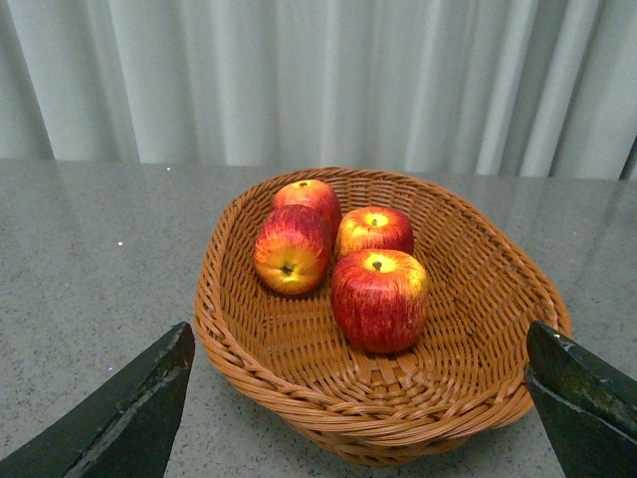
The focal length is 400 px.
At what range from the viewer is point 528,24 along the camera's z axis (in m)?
0.556

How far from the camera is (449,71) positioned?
603mm

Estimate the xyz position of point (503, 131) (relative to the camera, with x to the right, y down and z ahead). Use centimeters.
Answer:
(29.8, -18.1, 63.5)

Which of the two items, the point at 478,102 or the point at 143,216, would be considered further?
the point at 478,102

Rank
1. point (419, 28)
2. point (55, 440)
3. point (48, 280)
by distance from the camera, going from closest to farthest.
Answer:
point (55, 440)
point (48, 280)
point (419, 28)

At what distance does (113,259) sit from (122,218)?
0.326 feet

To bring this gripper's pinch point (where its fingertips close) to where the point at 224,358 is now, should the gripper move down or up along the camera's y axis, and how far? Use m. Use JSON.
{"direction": "down", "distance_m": 0.038}

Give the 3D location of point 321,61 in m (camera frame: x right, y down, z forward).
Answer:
(0.006, -0.275, 0.592)

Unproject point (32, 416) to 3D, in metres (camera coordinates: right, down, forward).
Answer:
(-0.180, 0.108, 0.248)

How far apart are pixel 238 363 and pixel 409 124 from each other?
54.3 cm

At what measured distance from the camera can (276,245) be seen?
31.3cm

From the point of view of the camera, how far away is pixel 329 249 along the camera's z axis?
329mm

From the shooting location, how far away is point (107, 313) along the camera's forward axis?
13.26 inches

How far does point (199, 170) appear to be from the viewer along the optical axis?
2.154 feet

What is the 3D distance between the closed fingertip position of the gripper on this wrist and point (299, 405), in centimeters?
9.6

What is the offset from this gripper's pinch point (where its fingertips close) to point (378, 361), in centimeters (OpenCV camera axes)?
(3.4, 6.0, 17.5)

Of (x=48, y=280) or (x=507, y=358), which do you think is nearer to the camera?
(x=507, y=358)

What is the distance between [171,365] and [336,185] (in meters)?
0.384

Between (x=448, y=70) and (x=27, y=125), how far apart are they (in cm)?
70.9

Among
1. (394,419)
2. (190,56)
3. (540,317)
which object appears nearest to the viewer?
(394,419)

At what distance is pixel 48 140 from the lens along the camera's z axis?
27.69 inches

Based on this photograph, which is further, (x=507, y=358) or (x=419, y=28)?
(x=419, y=28)

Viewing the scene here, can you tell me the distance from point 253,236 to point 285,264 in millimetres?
68

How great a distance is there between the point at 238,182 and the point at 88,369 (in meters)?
0.382

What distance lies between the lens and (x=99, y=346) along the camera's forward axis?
11.91 inches

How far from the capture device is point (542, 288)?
10.26 inches

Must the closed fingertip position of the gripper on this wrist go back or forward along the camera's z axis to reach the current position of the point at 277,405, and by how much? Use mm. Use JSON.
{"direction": "forward", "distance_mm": 81}
